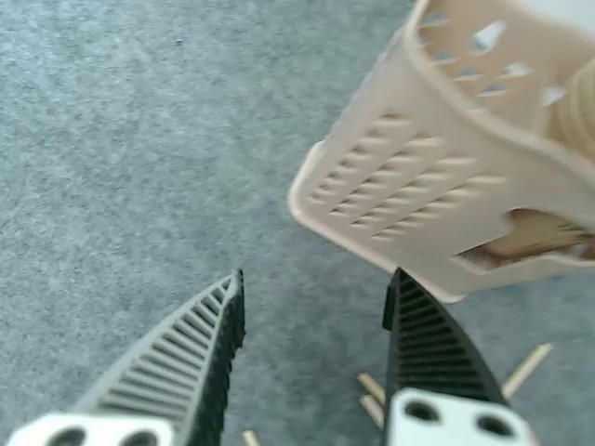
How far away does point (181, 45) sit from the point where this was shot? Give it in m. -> 0.289 m
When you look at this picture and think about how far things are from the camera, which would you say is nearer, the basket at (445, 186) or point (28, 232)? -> The basket at (445, 186)
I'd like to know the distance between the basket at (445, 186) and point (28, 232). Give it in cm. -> 21.6 cm
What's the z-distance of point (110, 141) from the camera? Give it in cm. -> 25.7 cm
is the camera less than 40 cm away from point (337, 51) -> Yes
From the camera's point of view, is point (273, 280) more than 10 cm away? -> Yes
